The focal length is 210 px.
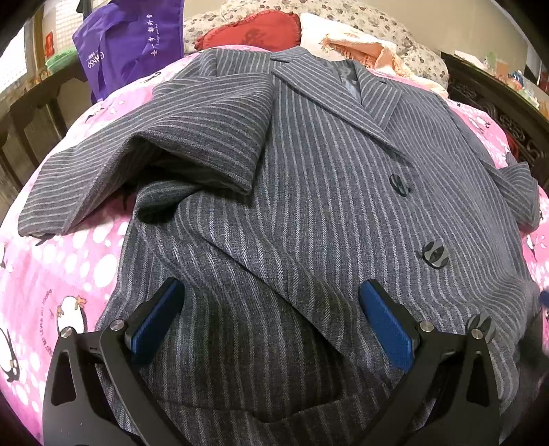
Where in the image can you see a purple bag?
(134, 45)

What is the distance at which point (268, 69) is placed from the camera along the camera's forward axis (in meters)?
0.219

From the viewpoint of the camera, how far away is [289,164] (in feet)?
0.509

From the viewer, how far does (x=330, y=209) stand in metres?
0.131

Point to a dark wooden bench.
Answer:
[31, 102]

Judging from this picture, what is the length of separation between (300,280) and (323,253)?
2.6 cm

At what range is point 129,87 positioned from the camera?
0.770 feet

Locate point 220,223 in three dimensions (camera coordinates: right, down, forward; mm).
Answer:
(-28, -1, 114)

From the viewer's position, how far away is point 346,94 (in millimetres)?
192

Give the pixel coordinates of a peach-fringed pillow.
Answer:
[353, 45]

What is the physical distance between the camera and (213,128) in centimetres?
11.2

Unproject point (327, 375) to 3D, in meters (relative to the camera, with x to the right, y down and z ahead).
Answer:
(0.025, 0.070, 0.077)

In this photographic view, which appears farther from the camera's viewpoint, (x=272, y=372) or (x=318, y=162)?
(x=318, y=162)

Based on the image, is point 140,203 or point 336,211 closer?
point 140,203

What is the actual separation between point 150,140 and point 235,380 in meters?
0.124

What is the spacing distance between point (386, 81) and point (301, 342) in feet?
1.255

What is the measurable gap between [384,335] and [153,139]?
146 millimetres

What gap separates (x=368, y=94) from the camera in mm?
205

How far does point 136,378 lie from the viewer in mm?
42

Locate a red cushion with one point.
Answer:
(250, 31)

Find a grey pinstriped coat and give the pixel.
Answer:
(308,178)

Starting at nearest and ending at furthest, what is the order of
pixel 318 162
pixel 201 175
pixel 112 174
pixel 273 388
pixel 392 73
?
pixel 273 388 → pixel 112 174 → pixel 201 175 → pixel 318 162 → pixel 392 73

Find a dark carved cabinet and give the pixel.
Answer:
(497, 106)
